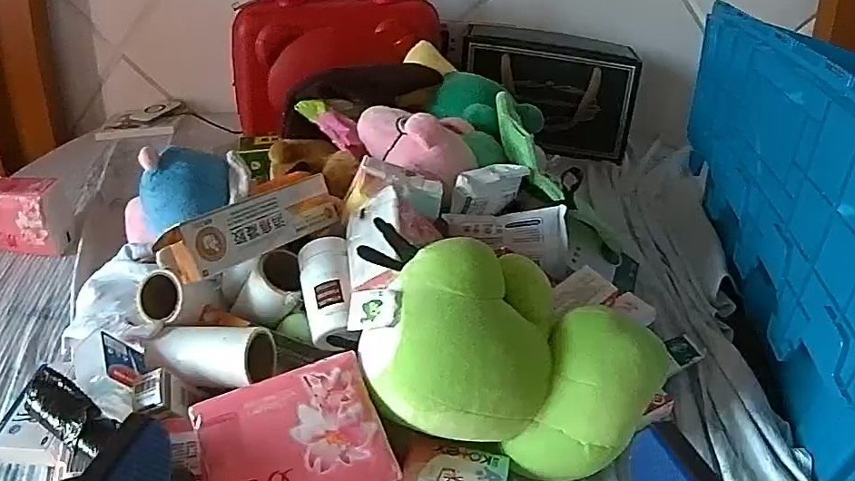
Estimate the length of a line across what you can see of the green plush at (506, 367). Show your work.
Physical span: about 11.1 cm
Endpoints: (464, 440), (551, 293)
Apparent span = sqrt((551 - 464)^2 + (440 - 293)^2) = 171 px
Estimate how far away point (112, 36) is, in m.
0.80
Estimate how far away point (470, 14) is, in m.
0.85
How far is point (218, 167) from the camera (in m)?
0.44
